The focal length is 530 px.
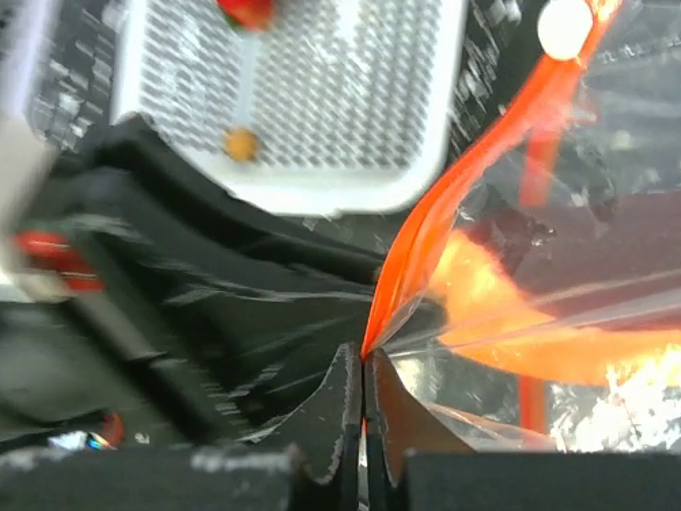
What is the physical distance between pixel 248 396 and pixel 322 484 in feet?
0.468

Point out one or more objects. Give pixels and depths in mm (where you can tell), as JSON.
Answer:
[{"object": "zipper strip", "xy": [500, 132]}, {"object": "white lattice basket", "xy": [336, 90], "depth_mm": 447}, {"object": "white slider", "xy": [564, 27]}]

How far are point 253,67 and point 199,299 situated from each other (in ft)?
1.246

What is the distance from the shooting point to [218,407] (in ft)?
0.576

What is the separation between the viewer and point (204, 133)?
0.472 m

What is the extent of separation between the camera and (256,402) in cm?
18.1

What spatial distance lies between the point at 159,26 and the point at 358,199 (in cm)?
24.2

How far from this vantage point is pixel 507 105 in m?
0.378

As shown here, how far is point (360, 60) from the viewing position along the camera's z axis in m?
0.437

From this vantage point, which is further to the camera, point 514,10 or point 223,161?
point 223,161

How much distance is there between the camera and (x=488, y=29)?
391 mm

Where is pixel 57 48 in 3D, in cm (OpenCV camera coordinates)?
(-32.9, -24.1, 64.9)

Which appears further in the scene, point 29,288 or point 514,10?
point 514,10

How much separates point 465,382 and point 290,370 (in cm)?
18.6

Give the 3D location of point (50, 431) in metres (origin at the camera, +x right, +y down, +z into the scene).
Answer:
(-0.099, 0.061, 0.184)

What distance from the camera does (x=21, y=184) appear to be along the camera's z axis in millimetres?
142

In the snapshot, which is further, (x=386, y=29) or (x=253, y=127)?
(x=253, y=127)

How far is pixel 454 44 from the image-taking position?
0.297 meters
